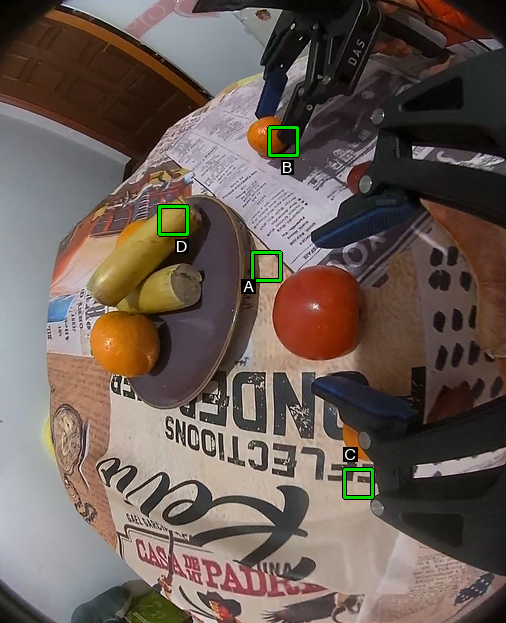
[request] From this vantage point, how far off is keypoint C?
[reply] 11.0 centimetres
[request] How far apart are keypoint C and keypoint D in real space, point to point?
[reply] 22.1 centimetres
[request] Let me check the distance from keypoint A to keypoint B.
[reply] 9.9 centimetres
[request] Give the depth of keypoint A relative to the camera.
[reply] 16.9 centimetres
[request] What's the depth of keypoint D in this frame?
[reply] 17.5 centimetres
